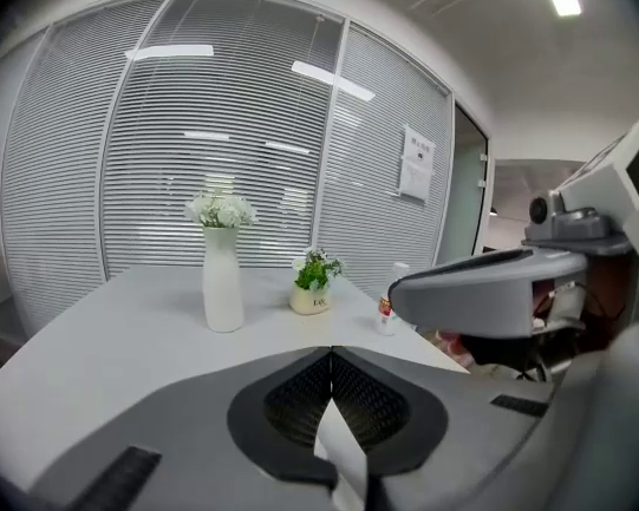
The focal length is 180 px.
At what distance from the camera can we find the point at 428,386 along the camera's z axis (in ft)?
0.17

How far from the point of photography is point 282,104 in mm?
718

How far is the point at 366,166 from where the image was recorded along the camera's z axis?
3.161 ft

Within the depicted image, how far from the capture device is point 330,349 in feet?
0.33

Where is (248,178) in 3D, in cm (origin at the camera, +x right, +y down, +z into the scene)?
(-33.4, -35.8, 76.8)

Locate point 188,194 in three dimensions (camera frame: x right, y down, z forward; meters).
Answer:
(-0.595, -0.276, 0.687)

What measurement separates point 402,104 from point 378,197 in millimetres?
725

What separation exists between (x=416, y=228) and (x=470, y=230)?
3.995 ft

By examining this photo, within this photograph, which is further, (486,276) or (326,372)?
(326,372)

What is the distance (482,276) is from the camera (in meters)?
0.06

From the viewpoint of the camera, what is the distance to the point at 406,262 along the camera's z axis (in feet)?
4.17

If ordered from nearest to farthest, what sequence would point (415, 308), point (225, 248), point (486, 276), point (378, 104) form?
point (486, 276), point (415, 308), point (225, 248), point (378, 104)

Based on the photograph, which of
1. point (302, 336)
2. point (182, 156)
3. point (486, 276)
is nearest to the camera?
point (486, 276)

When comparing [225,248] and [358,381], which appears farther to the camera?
[225,248]

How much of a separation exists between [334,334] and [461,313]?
39.6 cm

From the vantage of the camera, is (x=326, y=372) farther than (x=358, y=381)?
Yes

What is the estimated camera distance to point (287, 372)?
6.9 centimetres

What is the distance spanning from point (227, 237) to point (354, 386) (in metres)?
0.35

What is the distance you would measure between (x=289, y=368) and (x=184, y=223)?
904mm

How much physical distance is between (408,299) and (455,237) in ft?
8.01

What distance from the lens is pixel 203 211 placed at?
308mm

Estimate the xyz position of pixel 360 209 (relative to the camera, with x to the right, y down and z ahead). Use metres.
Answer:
(0.245, -0.276, 1.020)

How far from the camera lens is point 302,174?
2.788ft
